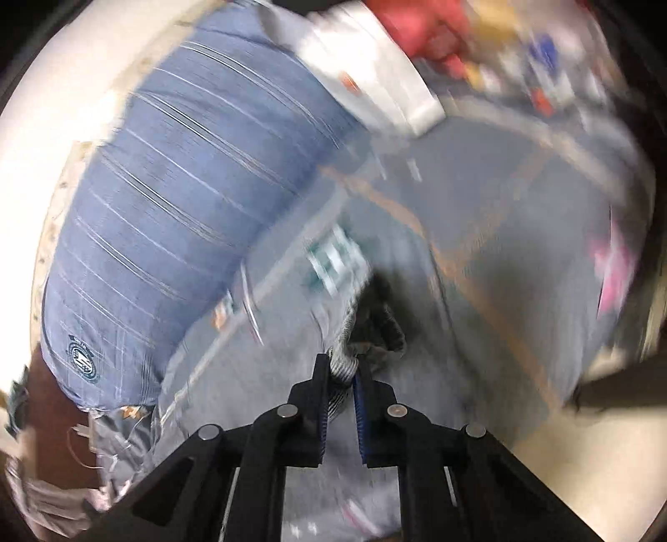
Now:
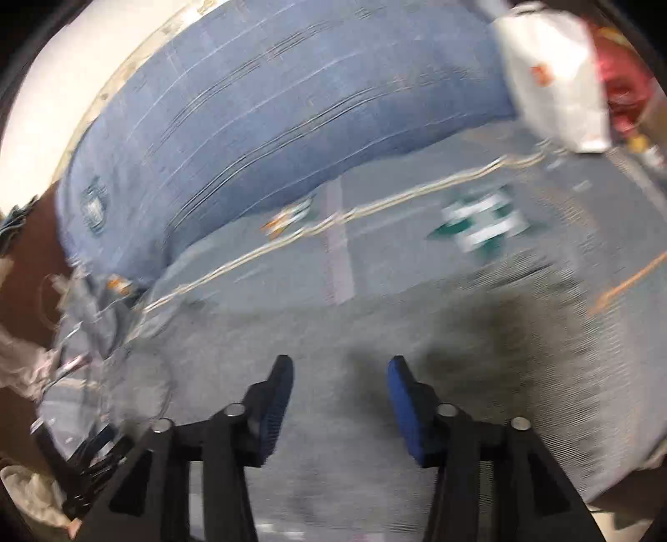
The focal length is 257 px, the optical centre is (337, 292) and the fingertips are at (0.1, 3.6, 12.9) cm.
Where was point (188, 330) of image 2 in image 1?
[194, 421]
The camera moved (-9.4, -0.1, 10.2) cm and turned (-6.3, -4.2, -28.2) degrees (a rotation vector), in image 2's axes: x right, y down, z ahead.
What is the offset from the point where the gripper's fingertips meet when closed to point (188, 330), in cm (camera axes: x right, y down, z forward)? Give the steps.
In image 1: (194, 421)
Lens distortion: too large to triangulate
Depth ≈ 28.3 cm
Right of the camera ≈ -18.8 cm
Down from the camera ≈ 4.8 cm
From the fingertips = (right, down, depth) − fingertips = (-18.8, 4.8, 28.3) − (0.1, 3.6, 12.9) = (-18.9, 1.2, 15.4) cm
Between the fingers? no
